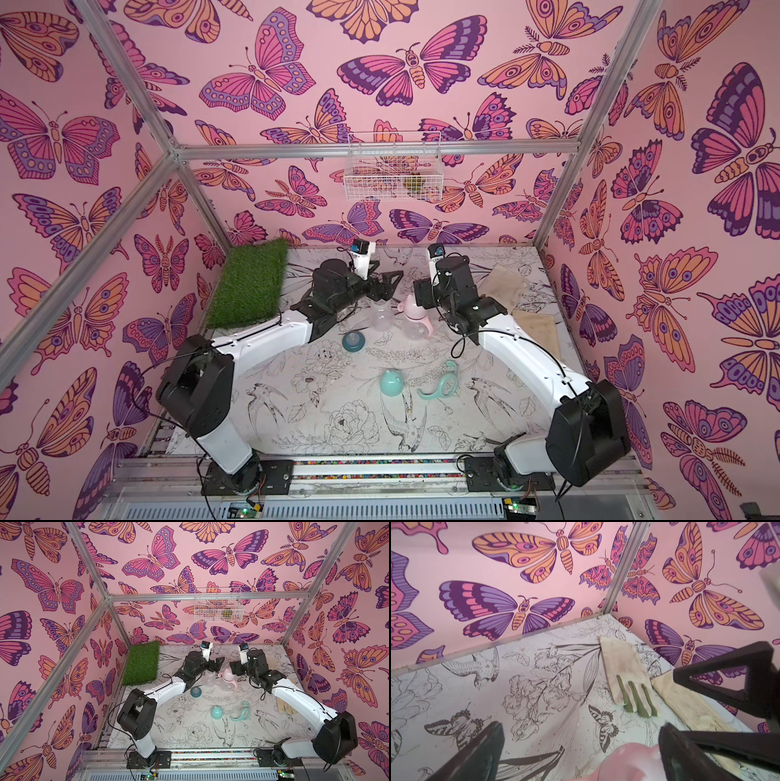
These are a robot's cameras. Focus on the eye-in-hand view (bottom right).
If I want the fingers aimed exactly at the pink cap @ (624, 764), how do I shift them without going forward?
right: 4.0 cm and down: 8.9 cm
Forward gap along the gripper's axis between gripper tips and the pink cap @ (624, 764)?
around 3.2 cm
